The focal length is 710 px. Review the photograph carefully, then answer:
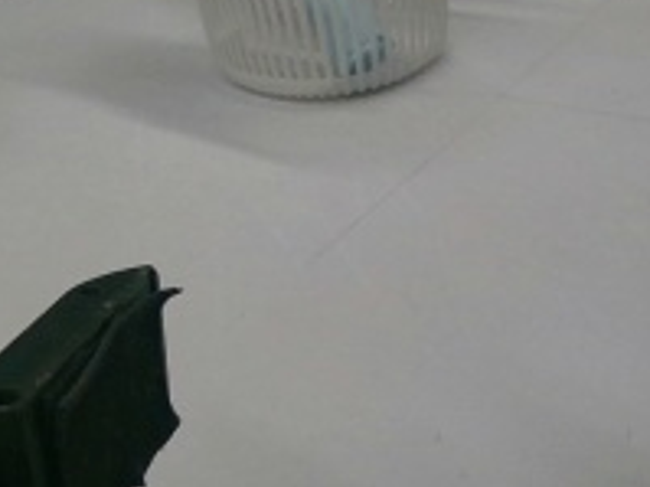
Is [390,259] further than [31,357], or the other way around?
[390,259]

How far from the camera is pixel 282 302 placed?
0.740 feet

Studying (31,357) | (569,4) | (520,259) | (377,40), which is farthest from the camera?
(569,4)

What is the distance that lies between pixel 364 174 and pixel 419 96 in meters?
0.070

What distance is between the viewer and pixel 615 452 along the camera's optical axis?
0.524 ft

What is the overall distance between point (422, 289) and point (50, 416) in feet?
0.529

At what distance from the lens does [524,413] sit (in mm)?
174

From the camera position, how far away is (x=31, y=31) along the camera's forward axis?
1.677 ft

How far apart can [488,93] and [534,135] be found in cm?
4.5

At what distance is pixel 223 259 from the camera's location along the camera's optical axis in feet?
0.820

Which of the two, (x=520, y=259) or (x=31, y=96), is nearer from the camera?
(x=520, y=259)

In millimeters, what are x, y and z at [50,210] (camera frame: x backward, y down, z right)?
(-300, -13, -112)

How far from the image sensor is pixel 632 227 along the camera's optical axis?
0.226 metres

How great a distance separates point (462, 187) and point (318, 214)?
5.4 cm

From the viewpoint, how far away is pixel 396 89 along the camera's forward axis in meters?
0.337

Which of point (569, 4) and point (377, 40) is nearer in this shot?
point (377, 40)

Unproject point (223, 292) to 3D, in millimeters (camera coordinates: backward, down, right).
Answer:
(-235, 16, -33)

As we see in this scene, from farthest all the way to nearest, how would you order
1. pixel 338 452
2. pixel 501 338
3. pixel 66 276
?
pixel 66 276 → pixel 501 338 → pixel 338 452

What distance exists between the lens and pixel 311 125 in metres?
0.323

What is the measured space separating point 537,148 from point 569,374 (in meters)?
0.119

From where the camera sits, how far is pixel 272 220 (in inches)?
10.44

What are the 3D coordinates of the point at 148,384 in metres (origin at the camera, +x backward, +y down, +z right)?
(-0.090, 0.018, -0.022)

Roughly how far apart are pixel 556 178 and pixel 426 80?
0.107 meters
